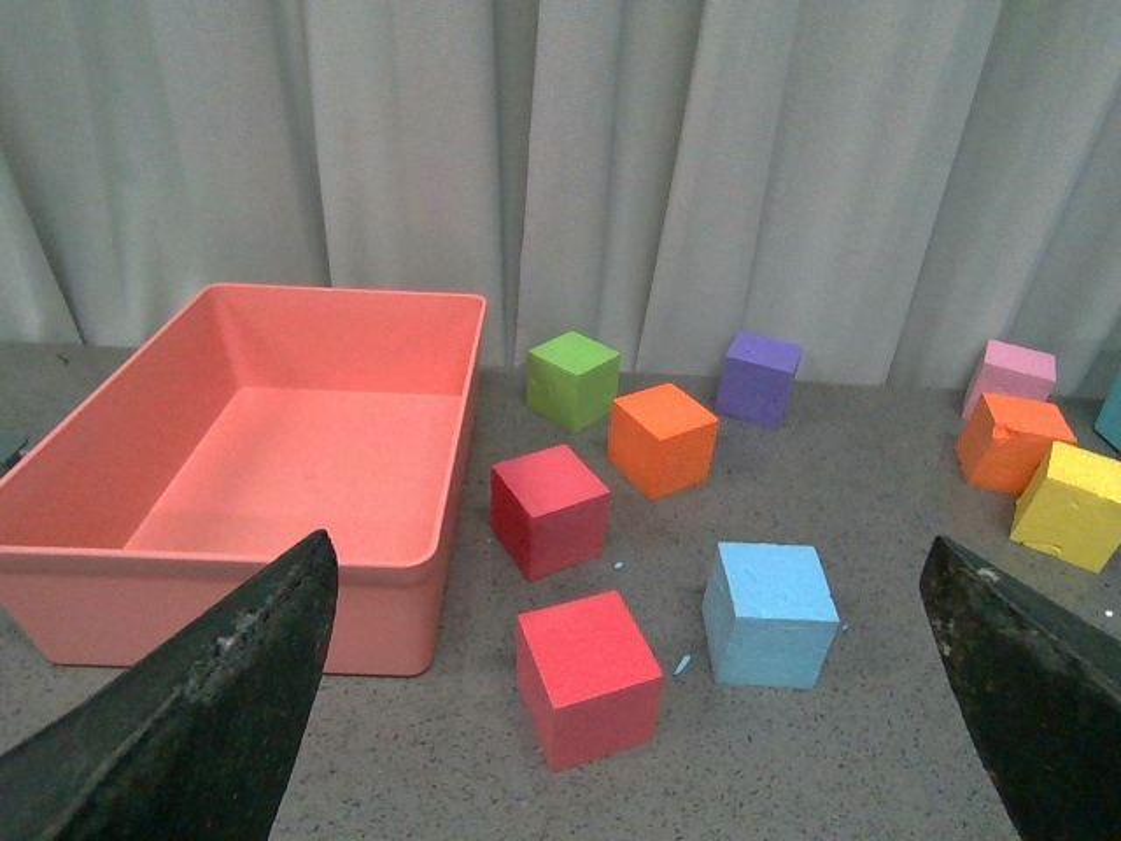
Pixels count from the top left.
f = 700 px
Considering only the image's vertical axis, the way the purple cube near (761, 363) lies from the blue block near (768, 608) is up.
camera-frame move from the orange cube near (662, 433) to the pink cube near (589, 673): 2.5 inches left, 4.7 inches down and 7.3 inches back
In the photo, the pink cube near (589, 673) appears, relative to the blue block near (768, 608), more to the left.
the depth move for the purple cube near (761, 363) to reach the blue block near (768, 608), relative to the camera, is closer
The purple cube near (761, 363) lies, in relation to the pink cube near (589, 673), on the right side of it in the image.
